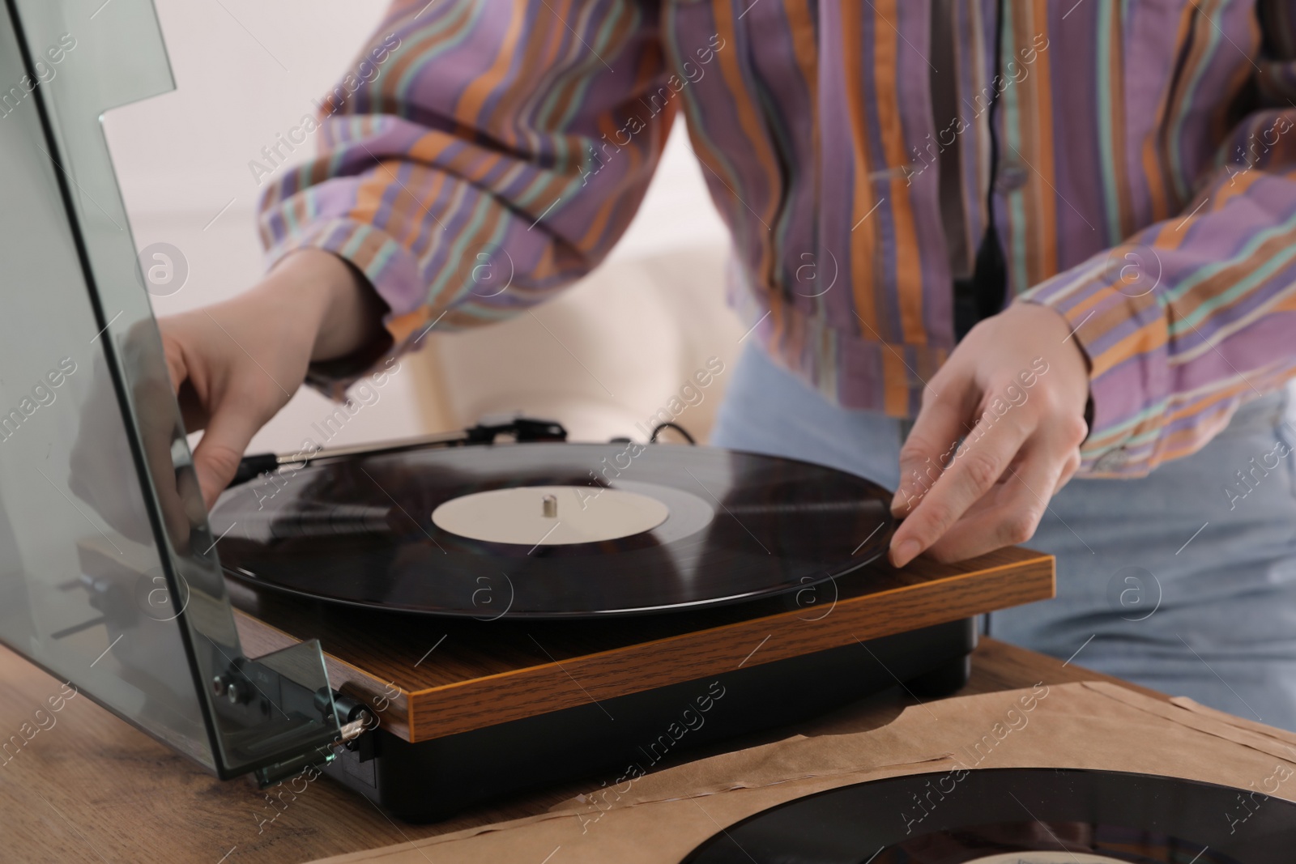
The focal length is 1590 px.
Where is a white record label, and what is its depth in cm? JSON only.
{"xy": [551, 514], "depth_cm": 70.0}
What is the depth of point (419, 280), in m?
0.844
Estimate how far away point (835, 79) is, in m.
0.895
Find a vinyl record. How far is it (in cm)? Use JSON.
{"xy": [552, 531], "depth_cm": 68.3}
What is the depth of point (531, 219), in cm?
94.4
